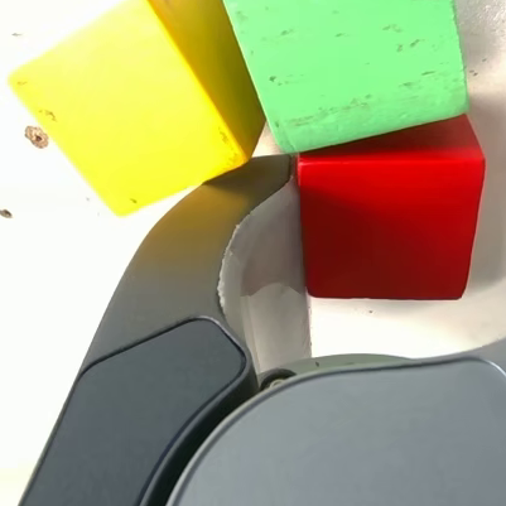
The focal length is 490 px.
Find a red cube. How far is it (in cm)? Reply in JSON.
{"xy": [391, 225], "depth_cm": 11.1}
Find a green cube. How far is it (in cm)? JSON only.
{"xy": [345, 23], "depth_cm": 9.1}
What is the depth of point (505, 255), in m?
0.16
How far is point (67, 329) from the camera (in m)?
0.21
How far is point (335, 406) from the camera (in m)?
0.06
